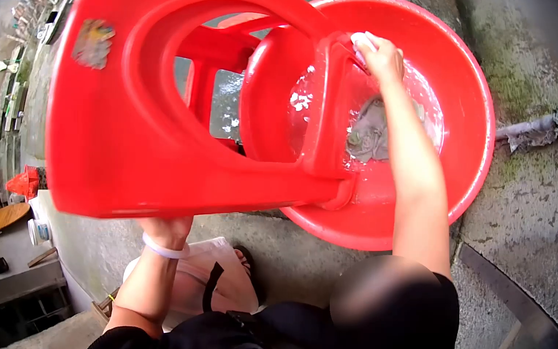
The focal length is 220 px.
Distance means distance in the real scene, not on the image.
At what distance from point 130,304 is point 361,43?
1.986 ft

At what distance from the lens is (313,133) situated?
0.324 m

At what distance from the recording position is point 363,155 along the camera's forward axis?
577mm

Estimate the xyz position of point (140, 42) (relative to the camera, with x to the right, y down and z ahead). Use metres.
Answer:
(-0.108, -0.106, 0.130)

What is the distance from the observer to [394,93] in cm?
30.7

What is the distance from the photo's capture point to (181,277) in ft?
1.242

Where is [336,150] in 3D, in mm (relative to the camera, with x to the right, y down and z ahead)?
(97, -42, 371)

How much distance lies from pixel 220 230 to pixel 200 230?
0.087 meters

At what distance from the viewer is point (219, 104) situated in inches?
29.30

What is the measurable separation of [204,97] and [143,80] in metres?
0.453

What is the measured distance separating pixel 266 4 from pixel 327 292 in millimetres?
728

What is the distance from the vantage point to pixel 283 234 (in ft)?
2.171

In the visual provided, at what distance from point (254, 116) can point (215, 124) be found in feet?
0.957

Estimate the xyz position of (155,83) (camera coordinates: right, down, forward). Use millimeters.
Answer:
(-103, -78, 157)

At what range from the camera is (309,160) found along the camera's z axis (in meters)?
0.333

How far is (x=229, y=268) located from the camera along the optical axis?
566 mm

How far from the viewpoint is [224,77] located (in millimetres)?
753
